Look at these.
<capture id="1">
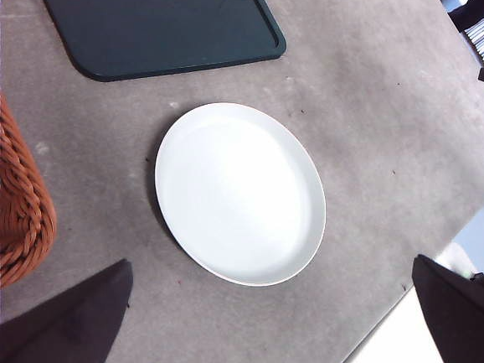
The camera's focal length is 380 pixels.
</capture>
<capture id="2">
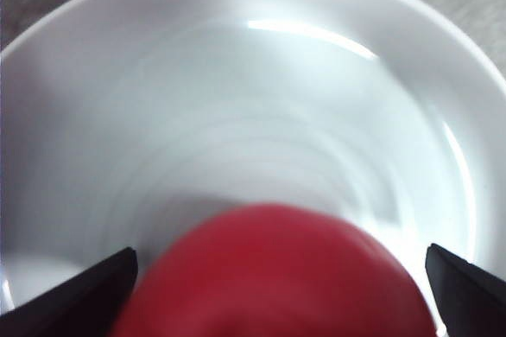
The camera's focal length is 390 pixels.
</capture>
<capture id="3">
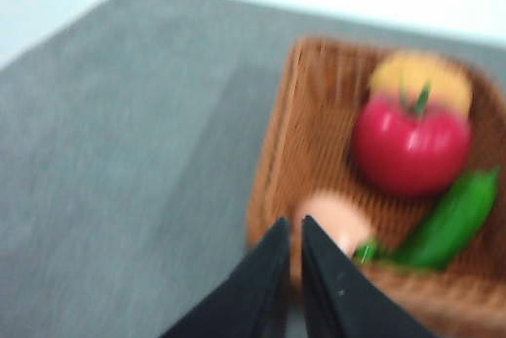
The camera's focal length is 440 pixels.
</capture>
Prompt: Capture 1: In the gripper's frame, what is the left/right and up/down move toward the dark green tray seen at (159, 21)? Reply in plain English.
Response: Translate 4.8 inches left and 3.3 inches up.

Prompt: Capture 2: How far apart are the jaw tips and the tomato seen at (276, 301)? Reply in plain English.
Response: The fingertips are 1.2 inches from the tomato seen at (276, 301).

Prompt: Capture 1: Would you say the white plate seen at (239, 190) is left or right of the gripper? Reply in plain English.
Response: Left, no doubt.

